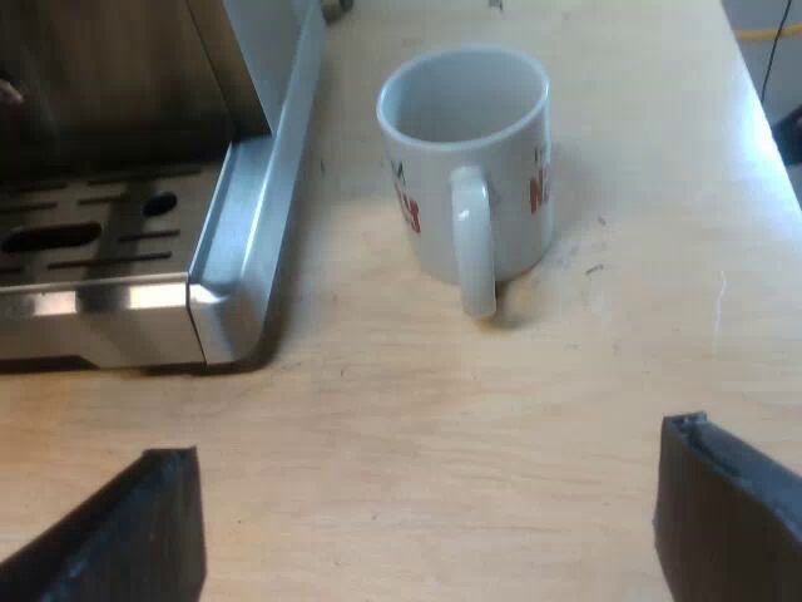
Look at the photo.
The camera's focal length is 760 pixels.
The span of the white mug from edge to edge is 7.4 centimetres.
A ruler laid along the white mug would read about 11.8 centimetres.
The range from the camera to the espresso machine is 42.7 centimetres.
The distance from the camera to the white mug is 39.8 centimetres.
